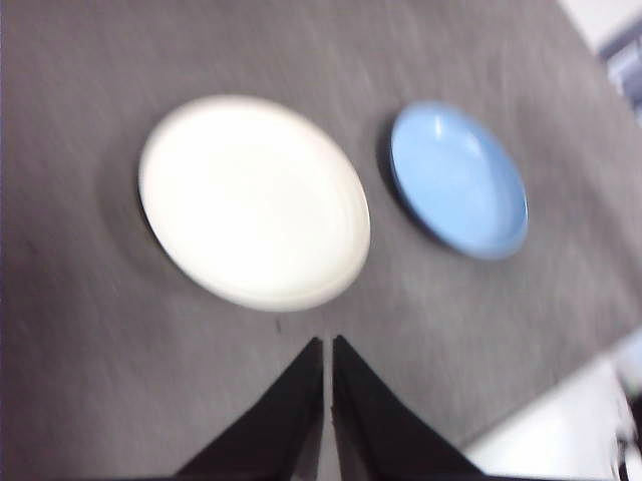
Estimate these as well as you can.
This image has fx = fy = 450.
Q1. the white plate at pixel (252, 200) further than 40 inches from cam
Yes or no?
A1. No

Q2. I need the actual distance from the spot at (578, 313) to the white plate at pixel (252, 200), not the on-screen one. Answer in inches. Just the number.
A2. 16.4

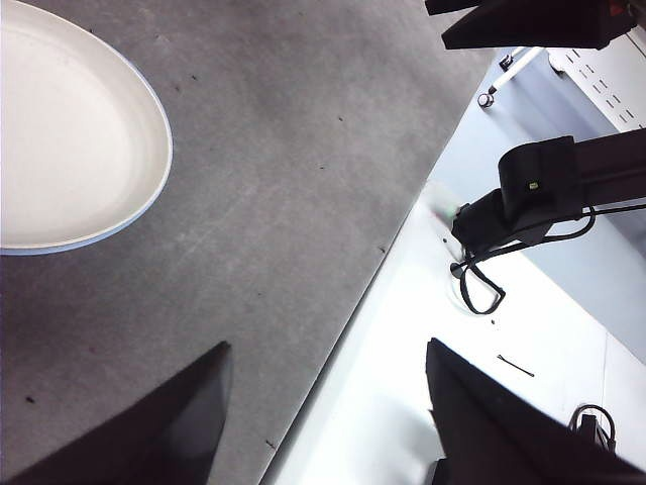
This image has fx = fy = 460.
Q3. the spot at (533, 393) further than 9 inches from cam
Yes or no?
A3. Yes

Q4. I need the actual distance from the blue plate at pixel (142, 207) to the white plate at pixel (71, 132), not the on-screen one. Answer in inches. Just the number.
A4. 3.8

